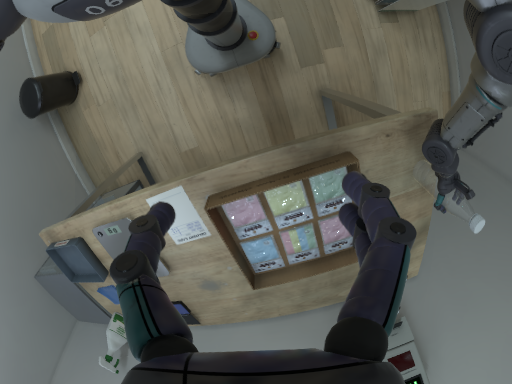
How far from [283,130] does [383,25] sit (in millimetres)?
917

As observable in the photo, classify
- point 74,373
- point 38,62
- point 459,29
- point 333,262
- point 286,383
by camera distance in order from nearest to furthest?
1. point 286,383
2. point 333,262
3. point 74,373
4. point 459,29
5. point 38,62

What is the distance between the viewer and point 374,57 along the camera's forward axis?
3.467 feet

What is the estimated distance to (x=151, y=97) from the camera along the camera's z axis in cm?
118.6

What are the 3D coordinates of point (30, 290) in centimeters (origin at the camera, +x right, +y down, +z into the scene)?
(-122.0, 53.3, 73.0)

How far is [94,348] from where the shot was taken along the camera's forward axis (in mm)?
775

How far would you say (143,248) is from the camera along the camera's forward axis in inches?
2.69

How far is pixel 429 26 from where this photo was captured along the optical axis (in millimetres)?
898

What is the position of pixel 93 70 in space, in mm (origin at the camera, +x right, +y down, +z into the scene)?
(-1034, -773, 1064)

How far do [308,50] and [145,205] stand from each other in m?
1.120

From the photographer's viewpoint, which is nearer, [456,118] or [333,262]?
[456,118]

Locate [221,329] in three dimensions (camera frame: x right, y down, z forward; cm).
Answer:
(-13.5, 53.8, 78.3)

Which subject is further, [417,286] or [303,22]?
[303,22]

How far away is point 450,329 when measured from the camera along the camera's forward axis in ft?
1.492

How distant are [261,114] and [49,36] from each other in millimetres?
1674

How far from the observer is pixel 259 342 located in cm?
69.6

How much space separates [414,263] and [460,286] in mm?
240

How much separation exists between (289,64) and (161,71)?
72.0 centimetres

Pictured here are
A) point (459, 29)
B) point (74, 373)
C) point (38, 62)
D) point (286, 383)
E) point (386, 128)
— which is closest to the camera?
point (286, 383)

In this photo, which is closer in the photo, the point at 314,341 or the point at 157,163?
the point at 314,341

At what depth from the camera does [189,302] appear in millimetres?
708

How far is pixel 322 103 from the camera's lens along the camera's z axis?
121.0 centimetres

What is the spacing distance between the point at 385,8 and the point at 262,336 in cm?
167.4
